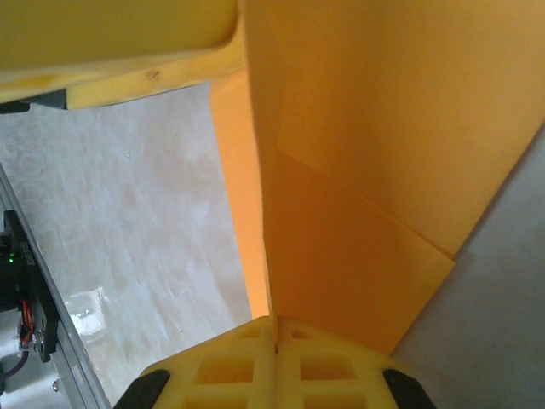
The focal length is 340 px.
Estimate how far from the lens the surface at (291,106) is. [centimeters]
9.1 cm, roughly.
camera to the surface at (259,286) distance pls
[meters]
The camera is 0.114 m from the surface at (259,286).
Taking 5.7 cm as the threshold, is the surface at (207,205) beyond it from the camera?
yes
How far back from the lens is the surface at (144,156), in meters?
I'd say 0.163 m.
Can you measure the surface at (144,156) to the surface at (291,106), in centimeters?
It's about 9.9 cm.
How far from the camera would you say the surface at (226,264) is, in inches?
Around 4.9 in.
